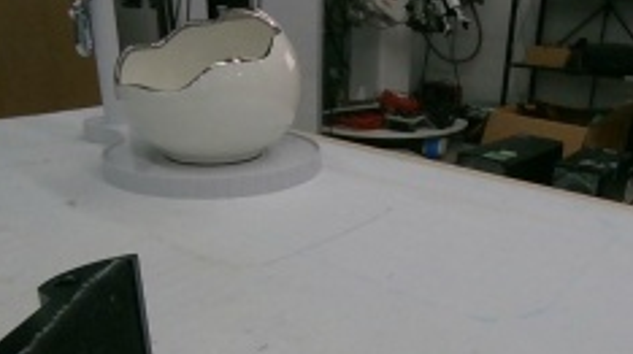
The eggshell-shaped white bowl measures 12.5 centimetres across.
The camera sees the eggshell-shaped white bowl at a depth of 37.7 centimetres.
